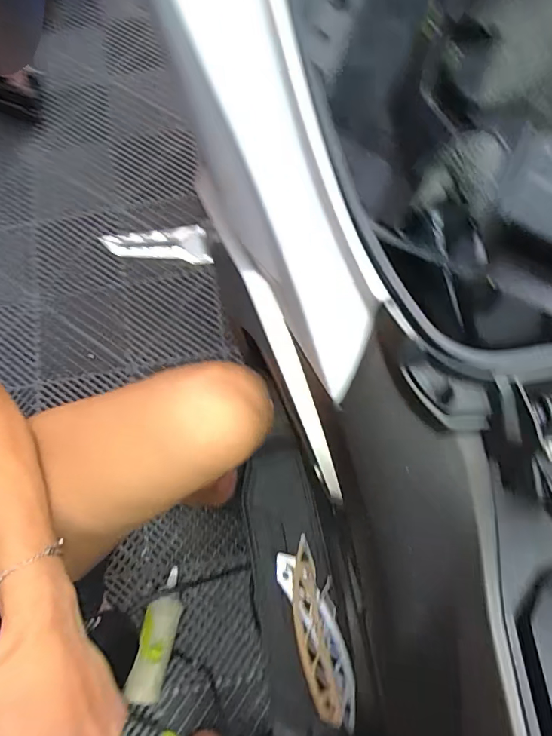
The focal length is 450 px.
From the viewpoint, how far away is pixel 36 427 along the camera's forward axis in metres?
0.422

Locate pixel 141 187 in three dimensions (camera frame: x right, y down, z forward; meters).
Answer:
(-0.334, -0.448, 1.119)

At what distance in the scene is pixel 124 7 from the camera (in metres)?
1.229

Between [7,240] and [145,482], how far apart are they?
0.991 m

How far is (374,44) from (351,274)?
0.728ft

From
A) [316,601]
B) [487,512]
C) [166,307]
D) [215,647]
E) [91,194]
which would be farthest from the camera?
[91,194]

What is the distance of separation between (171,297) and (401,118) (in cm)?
74.3

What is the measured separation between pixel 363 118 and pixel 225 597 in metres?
0.783

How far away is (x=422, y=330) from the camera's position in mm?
257

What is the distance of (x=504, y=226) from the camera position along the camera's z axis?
28.2cm

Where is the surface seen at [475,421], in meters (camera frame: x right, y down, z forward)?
(0.120, 0.032, 0.270)

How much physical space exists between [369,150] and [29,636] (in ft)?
1.431

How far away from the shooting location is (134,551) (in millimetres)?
859

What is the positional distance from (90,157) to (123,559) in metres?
0.973

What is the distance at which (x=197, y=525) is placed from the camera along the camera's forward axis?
2.864ft

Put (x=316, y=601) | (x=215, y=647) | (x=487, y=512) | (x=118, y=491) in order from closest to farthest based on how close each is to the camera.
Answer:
(x=487, y=512), (x=118, y=491), (x=316, y=601), (x=215, y=647)

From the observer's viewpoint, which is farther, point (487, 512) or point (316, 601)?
point (316, 601)

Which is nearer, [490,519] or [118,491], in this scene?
[490,519]

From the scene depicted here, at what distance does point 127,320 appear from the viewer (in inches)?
39.78

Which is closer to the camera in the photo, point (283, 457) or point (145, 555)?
point (283, 457)

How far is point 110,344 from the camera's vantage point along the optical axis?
99.2cm

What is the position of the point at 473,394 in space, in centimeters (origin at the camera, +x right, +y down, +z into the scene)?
(11.5, 1.6, 26.3)

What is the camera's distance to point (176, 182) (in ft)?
3.619
